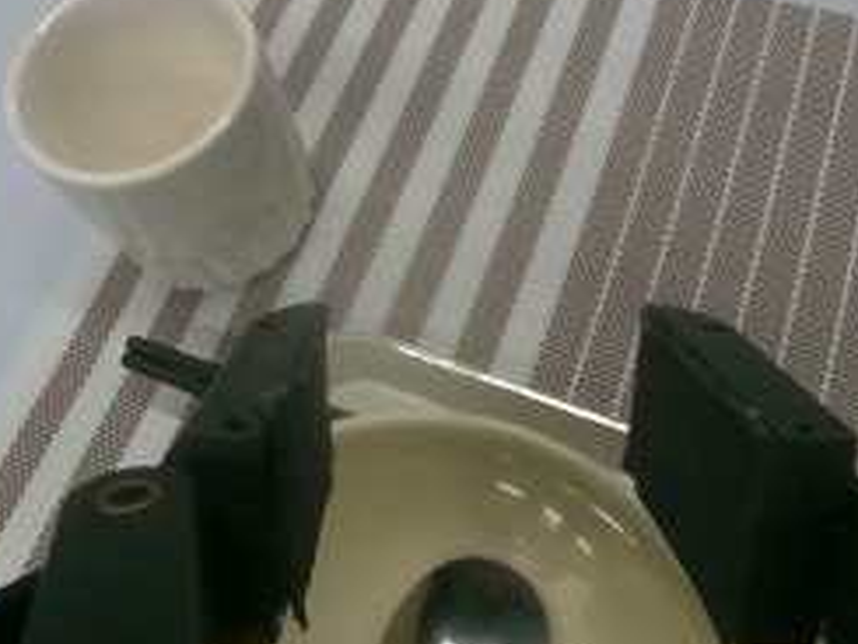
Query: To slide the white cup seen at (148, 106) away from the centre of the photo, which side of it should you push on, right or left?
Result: right
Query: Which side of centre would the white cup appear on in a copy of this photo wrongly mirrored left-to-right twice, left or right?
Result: left
